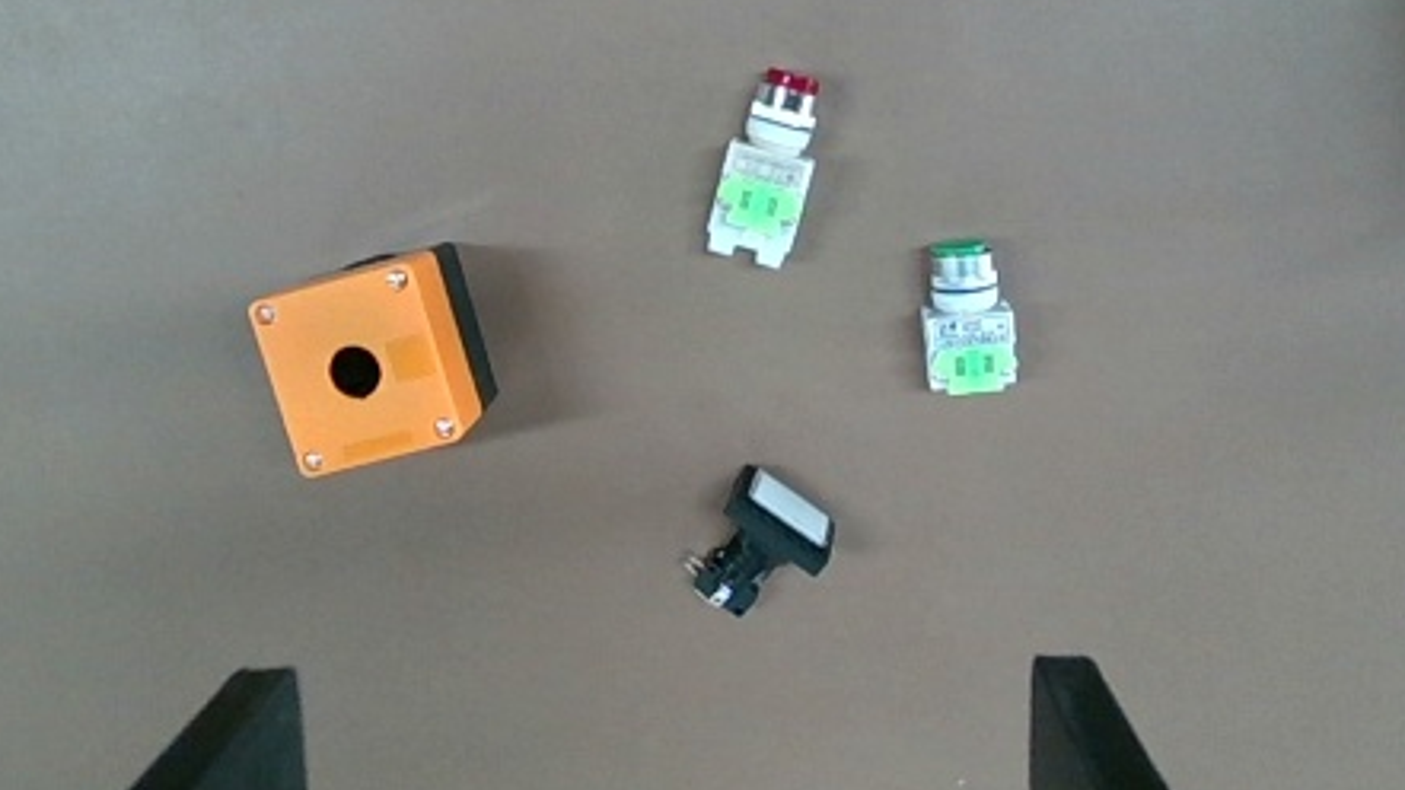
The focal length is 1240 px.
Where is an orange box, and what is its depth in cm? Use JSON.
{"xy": [371, 351], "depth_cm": 51.6}
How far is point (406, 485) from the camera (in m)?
0.574
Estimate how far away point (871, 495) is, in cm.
56.6
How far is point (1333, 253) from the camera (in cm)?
54.1
